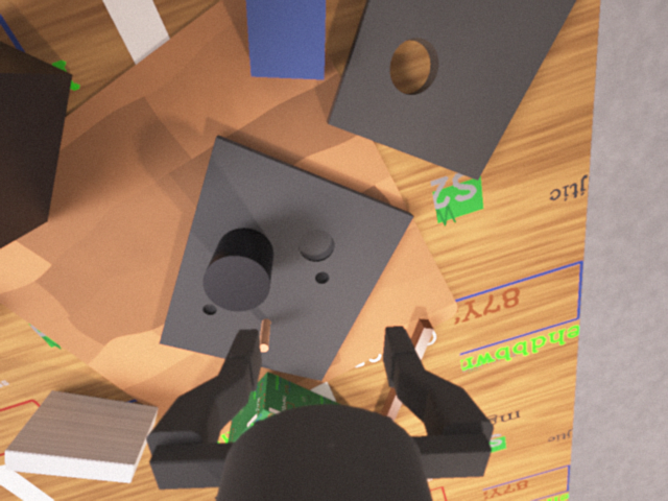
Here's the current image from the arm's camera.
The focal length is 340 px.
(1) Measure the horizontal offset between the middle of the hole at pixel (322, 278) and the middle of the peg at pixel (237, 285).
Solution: 67 millimeters
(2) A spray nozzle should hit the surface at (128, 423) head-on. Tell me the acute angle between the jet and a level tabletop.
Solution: 0 deg
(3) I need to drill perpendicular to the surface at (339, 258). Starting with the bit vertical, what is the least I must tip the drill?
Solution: 0 deg
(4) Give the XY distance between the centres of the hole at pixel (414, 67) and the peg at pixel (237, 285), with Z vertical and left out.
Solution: 179 millimeters
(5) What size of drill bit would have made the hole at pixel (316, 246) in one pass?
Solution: 29 millimeters
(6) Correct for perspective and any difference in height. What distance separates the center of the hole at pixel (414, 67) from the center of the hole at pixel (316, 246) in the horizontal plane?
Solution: 143 millimeters
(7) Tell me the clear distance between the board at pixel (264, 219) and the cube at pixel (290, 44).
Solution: 45 millimeters
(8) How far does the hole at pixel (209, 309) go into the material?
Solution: 5 millimeters
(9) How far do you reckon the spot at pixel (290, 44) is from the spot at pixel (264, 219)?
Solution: 120 millimeters
